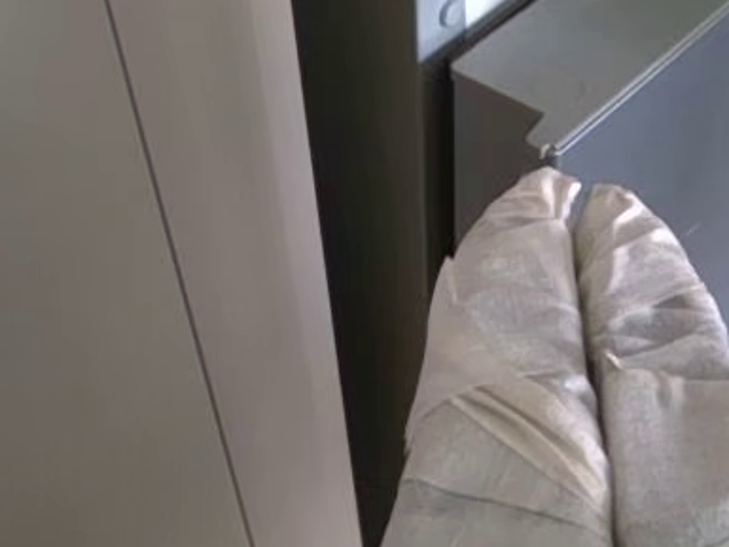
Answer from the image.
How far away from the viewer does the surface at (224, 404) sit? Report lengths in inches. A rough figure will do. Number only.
19
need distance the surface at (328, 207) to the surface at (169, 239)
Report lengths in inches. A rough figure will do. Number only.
5
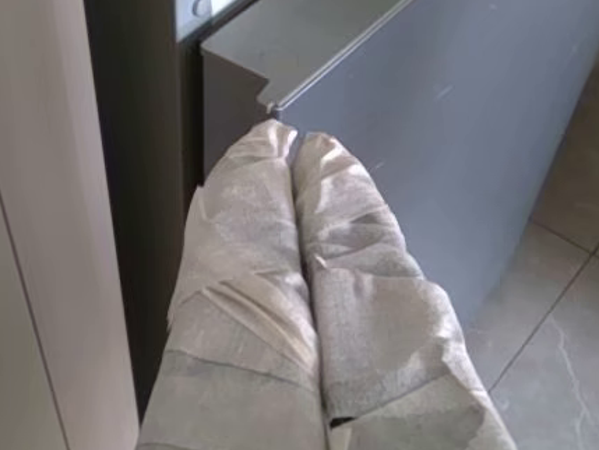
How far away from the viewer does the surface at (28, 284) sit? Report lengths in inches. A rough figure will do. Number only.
18
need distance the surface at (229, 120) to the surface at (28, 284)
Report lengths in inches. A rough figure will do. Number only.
5
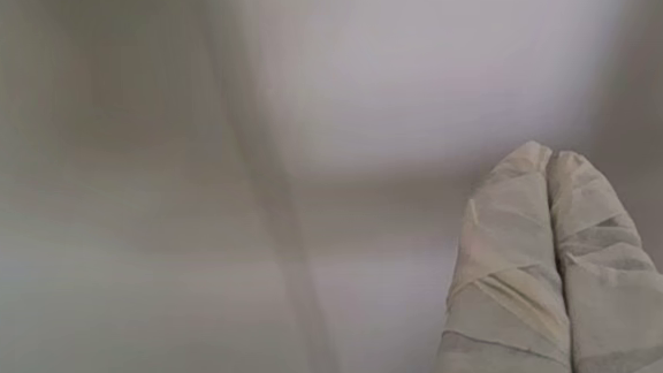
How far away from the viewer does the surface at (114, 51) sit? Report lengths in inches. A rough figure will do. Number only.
19
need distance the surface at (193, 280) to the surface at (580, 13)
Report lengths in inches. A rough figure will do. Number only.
15
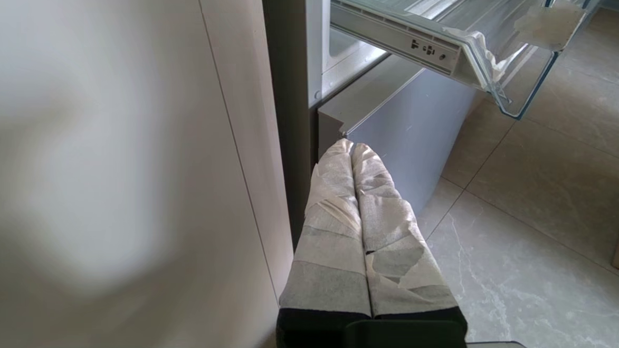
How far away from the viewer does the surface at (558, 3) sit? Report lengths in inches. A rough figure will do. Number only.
10
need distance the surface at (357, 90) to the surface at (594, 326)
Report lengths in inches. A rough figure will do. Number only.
46
